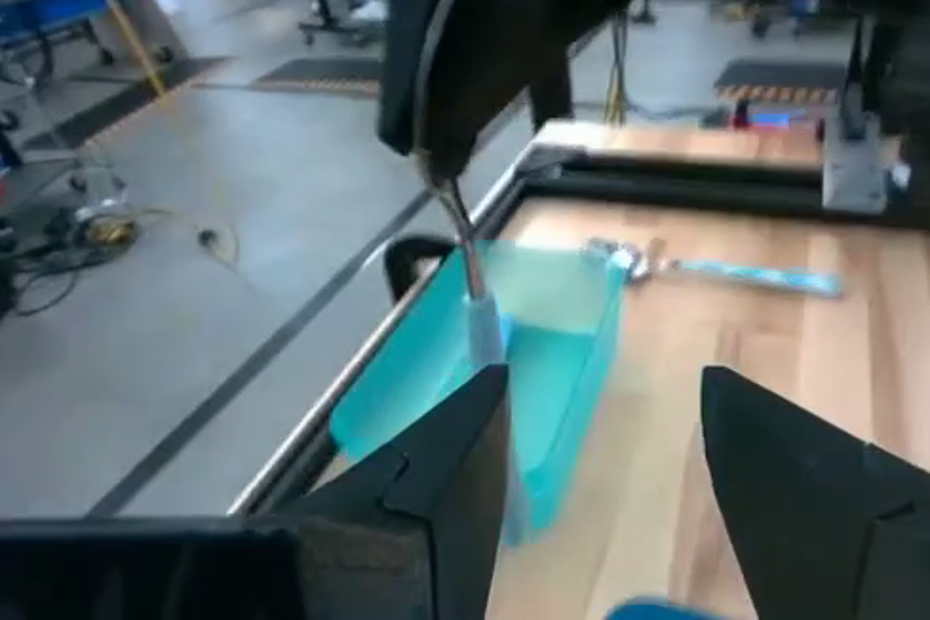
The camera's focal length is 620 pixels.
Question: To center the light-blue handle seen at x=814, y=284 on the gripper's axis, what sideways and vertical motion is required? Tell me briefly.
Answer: It's 190 millimeters right and 106 millimeters down.

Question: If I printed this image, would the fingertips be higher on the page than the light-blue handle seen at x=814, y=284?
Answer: No.

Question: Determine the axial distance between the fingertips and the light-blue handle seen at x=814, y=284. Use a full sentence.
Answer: Ignoring sideways offset, the light-blue handle seen at x=814, y=284 is ahead of the fingertips along the gripper's axis by 346 millimeters.

